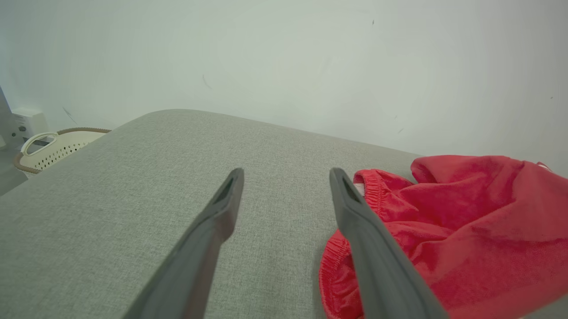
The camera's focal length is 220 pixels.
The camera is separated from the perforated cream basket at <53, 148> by 58.4 centimetres.
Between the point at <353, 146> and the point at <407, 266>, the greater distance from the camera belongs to the point at <353, 146>.
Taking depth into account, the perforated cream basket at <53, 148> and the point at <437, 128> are 108.4 centimetres apart.
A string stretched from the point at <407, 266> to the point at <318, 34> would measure 55.0 centimetres.
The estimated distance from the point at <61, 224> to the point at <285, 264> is 20.0 centimetres.
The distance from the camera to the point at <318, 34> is 50.8 centimetres.
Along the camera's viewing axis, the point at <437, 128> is 59.0 centimetres out.
